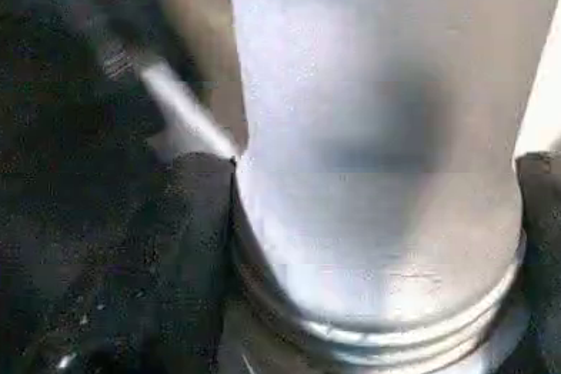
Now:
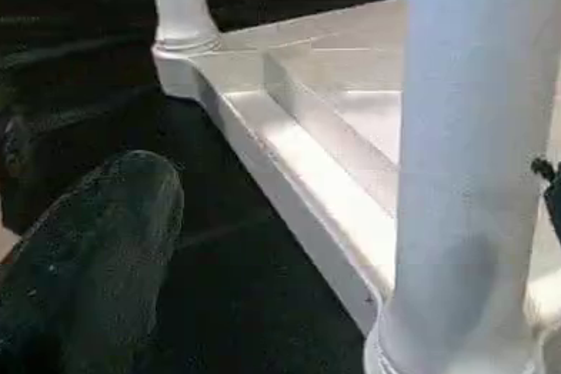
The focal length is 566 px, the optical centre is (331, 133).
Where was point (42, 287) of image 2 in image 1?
on the gripper
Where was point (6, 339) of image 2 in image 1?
on the gripper
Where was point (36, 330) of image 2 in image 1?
on the gripper
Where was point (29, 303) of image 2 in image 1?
on the gripper
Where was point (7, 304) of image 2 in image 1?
on the gripper
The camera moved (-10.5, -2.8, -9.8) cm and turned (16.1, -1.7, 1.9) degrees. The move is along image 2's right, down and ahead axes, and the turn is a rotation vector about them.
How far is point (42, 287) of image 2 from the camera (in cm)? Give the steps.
Same point in image 1: it moves with the camera, so can't triangulate
Estimated depth ≈ 6.5 cm
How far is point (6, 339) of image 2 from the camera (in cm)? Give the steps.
Same point in image 1: it moves with the camera, so can't triangulate
Estimated depth ≈ 5.9 cm
